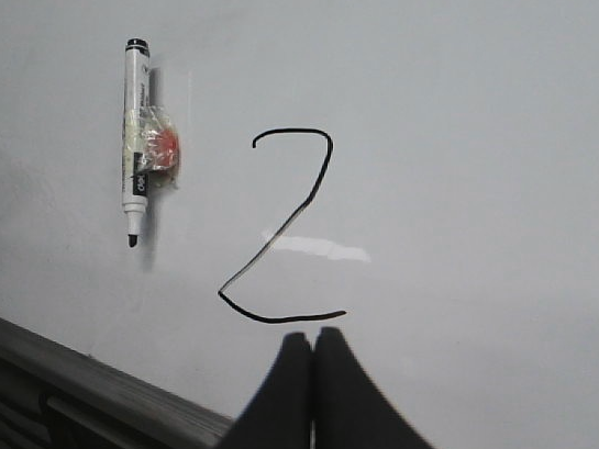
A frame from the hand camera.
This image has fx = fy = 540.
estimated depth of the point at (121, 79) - 40.6 centimeters
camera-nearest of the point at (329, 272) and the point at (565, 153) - the point at (565, 153)
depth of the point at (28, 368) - 41.5 centimeters
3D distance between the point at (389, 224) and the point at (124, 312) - 19.9 centimeters
